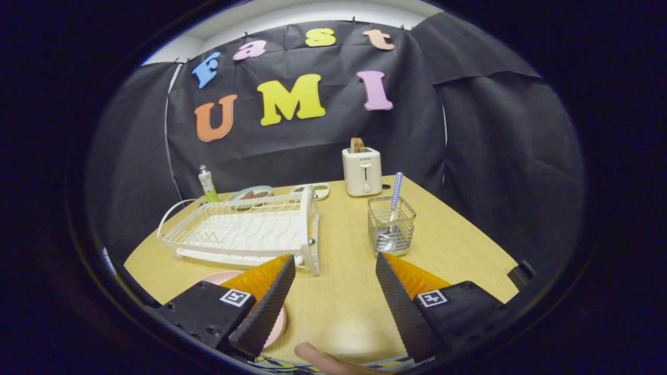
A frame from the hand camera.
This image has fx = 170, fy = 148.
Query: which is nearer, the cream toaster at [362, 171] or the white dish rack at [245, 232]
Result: The white dish rack
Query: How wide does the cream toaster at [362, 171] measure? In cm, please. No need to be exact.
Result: 13 cm
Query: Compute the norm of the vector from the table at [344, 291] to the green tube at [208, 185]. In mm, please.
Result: 688 mm
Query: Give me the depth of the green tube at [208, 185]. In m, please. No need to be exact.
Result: 0.56 m
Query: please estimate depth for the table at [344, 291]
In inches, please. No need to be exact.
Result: 9 in
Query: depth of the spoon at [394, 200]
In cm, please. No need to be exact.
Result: 32 cm
